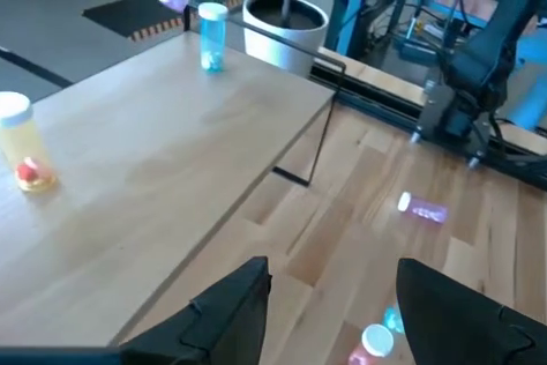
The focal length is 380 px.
### With a horizontal ruler's zero at the left edge of the photo, which has the smaller reading, the yellow bottle located at (5, 111) or the pink bottle located at (374, 348)?
(A) the pink bottle (B) the yellow bottle
(B)

### Pulling a blind down over this picture from the top, which disappears first: the yellow bottle located at (5, 111) or the pink bottle located at (374, 348)?
(A) the pink bottle (B) the yellow bottle
(B)

### Seen from the wrist camera, if a straight sideways move brings the gripper against the yellow bottle located at (5, 111), which side of the yellow bottle located at (5, 111), left or right, gets touched?
(A) left (B) right
(B)

### Would moving the gripper right in the camera's view bring it closer to the pink bottle located at (374, 348)?
(A) no (B) yes
(B)

### If pixel size alone were used to judge real size, would that method overestimate or underestimate the yellow bottle located at (5, 111) relative to the pink bottle located at (374, 348)?
(A) overestimate (B) underestimate
(A)

